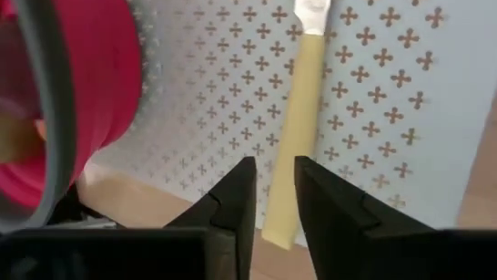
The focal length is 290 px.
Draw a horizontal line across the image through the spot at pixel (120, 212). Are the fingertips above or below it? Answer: above
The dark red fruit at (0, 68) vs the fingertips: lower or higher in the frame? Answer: higher
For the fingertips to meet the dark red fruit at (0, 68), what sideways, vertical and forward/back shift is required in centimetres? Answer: left: 12.3cm; up: 3.0cm; forward: 3.7cm
